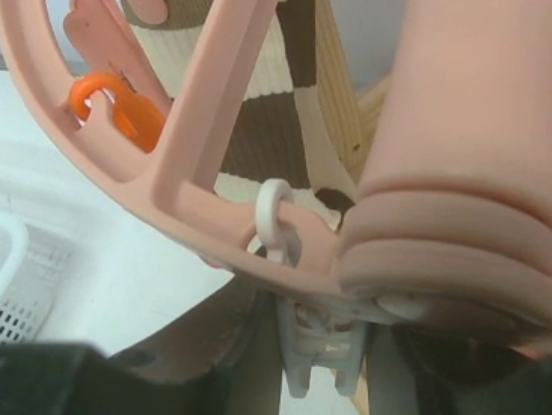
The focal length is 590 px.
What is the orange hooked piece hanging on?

The pink plastic frame

The pale clip at x=315, y=347: less than 60mm from camera?

nope

Work out how far the surface at x=95, y=362 is from the camera's viewpoint. Measure in mm. Use a full sentence.

The surface at x=95, y=362 has a depth from the camera of 41mm.

Is the surface at x=537, y=316 out past 200mm from the camera?

nope

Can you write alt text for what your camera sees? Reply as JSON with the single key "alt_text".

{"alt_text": "Close-up of a pink plastic frame with orange and white clips hooked on it, in front of brown and cream patterned fabric."}

What's the camera depth reading for the surface at x=150, y=325 in mm? Use a full sentence.

The picture puts the surface at x=150, y=325 at a depth of 542mm.

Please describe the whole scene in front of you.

A pink plastic frame with a thick rounded part on the right fills much of the view, with an orange clip and a white clip hooked onto it. Behind it are brown and cream patterned fabric and some light wood. A white basket with holes sits on a pale surface at the left, and dark gripper parts show along the bottom.

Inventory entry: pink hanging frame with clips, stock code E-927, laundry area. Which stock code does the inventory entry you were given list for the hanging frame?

The stock code listed is E-927.

